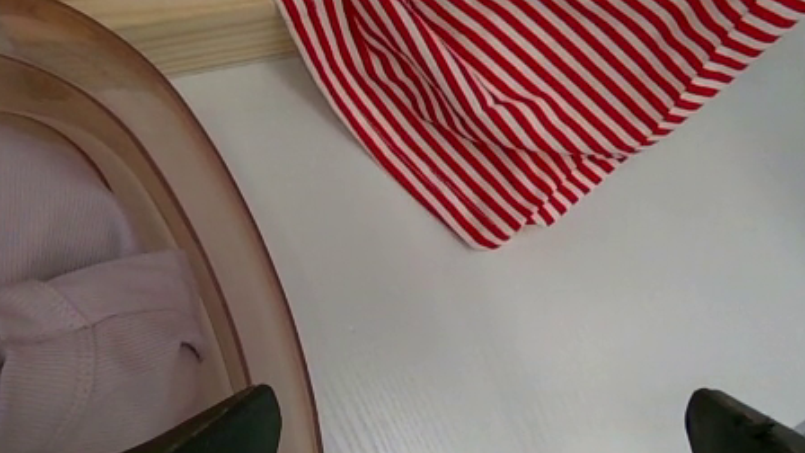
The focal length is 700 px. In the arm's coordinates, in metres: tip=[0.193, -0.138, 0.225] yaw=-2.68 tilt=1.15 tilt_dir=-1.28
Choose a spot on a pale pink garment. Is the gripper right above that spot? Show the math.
Pale pink garment: at (45, 322)
Where the gripper would land: (334, 450)
Error right in the picture ≈ -0.108 m
Error up in the picture ≈ 0.030 m
Picture right, in the arm's axes = (cos(yaw), sin(yaw)) = (cos(-2.68), sin(-2.68)) = (-0.895, -0.445)
Picture up, in the arm's axes = (-sin(yaw), cos(yaw)) = (0.445, -0.895)
Move = error right * picture right + error up * picture up = -0.108 * (-0.895, -0.445) + 0.030 * (0.445, -0.895) = (0.110, 0.021) m
Target = tip + move = (0.193, -0.138) + (0.110, 0.021) = (0.303, -0.117) m
Distance to move = sqrt(0.110^2 + 0.021^2) = 0.112 m
Lined up (within 0.02 m)? 0.112 >= 0.02, so no
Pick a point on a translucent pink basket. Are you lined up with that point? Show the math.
Translucent pink basket: at (272, 342)
Where the gripper would land: (334, 450)
Error right in the picture ≈ -0.039 m
Error up in the picture ≈ 0.032 m
Picture right, in the arm's axes = (cos(yaw), sin(yaw)) = (cos(-2.68), sin(-2.68)) = (-0.895, -0.445)
Picture up, in the arm's axes = (-sin(yaw), cos(yaw)) = (0.445, -0.895)
Move = error right * picture right + error up * picture up = -0.039 * (-0.895, -0.445) + 0.032 * (0.445, -0.895) = (0.049, -0.011) m
Target = tip + move = (0.193, -0.138) + (0.049, -0.011) = (0.242, -0.149) m
Distance to move = sqrt(0.049^2 + (-0.011)^2) = 0.050 m
Lined up (within 0.02 m)? 0.050 >= 0.02, so no
